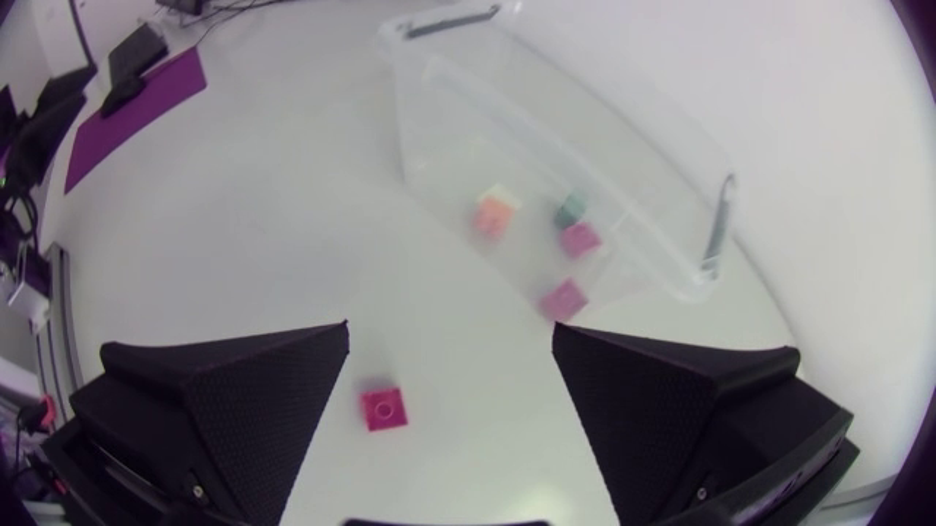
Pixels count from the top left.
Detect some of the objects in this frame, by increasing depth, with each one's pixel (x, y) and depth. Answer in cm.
1. clear plastic bin: [502, 126]; 17.6 cm
2. green cube: [572, 211]; 18.2 cm
3. pink cube: [579, 238]; 19.5 cm
4. pink cube: [383, 409]; 22.5 cm
5. pink cube: [566, 300]; 25.8 cm
6. pink cube: [493, 216]; 26.4 cm

